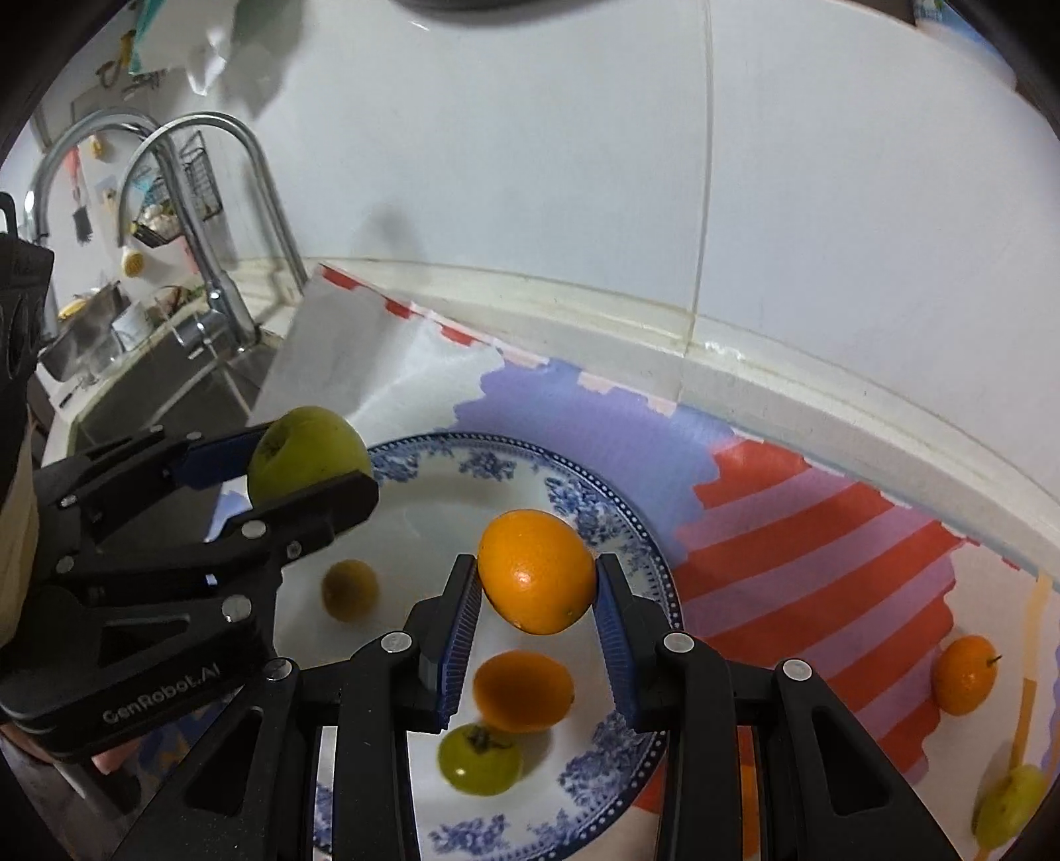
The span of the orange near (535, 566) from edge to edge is 30 mm.
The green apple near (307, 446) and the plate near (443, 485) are 91 mm apart.
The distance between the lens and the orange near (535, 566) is 104 mm.
